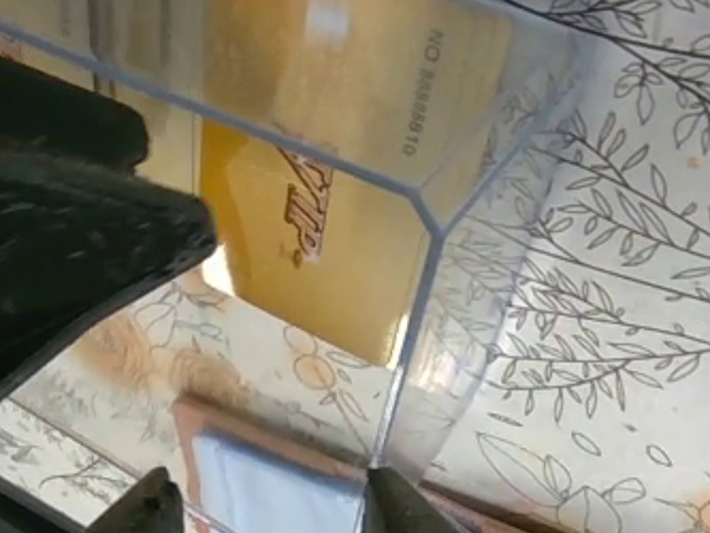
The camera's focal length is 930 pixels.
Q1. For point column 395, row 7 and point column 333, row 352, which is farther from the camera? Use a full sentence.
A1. Of point column 395, row 7 and point column 333, row 352, the more distant from the viewpoint is point column 333, row 352.

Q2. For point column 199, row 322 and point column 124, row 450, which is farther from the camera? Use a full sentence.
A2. Of point column 199, row 322 and point column 124, row 450, the more distant from the viewpoint is point column 124, row 450.

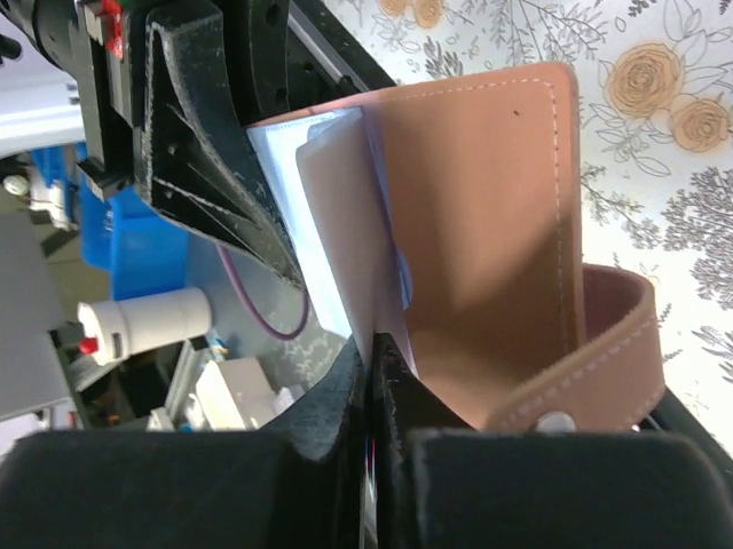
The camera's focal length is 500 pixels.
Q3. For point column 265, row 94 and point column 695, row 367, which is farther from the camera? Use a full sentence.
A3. Of point column 265, row 94 and point column 695, row 367, the more distant from the viewpoint is point column 695, row 367.

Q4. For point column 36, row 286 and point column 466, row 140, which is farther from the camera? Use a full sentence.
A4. Of point column 36, row 286 and point column 466, row 140, the more distant from the viewpoint is point column 36, row 286.

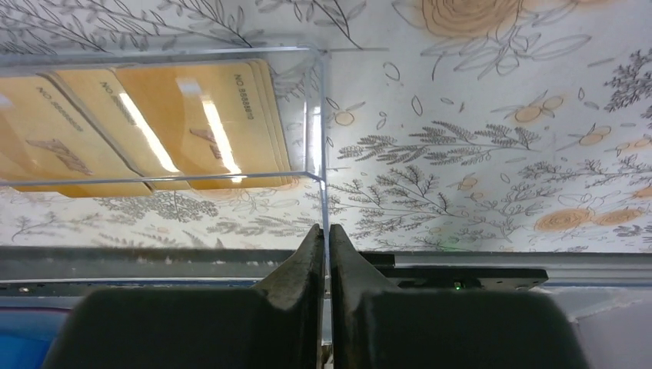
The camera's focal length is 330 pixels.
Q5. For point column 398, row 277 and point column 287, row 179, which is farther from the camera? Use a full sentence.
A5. Of point column 398, row 277 and point column 287, row 179, the more distant from the viewpoint is point column 398, row 277.

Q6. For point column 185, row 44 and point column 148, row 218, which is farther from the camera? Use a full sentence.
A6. Of point column 185, row 44 and point column 148, row 218, the more distant from the viewpoint is point column 148, row 218.

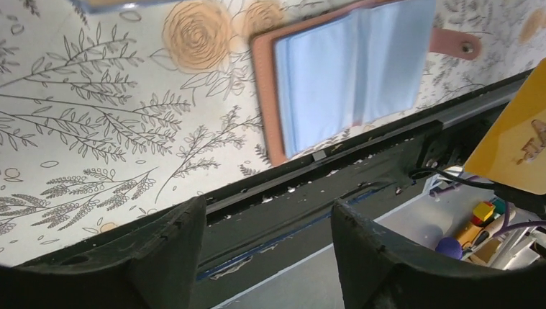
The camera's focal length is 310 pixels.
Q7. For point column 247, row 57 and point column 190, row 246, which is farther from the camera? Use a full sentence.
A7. Of point column 247, row 57 and point column 190, row 246, the more distant from the viewpoint is point column 247, row 57.

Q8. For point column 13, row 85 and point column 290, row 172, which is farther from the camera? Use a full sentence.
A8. Of point column 13, row 85 and point column 290, row 172, the more distant from the viewpoint is point column 290, row 172.

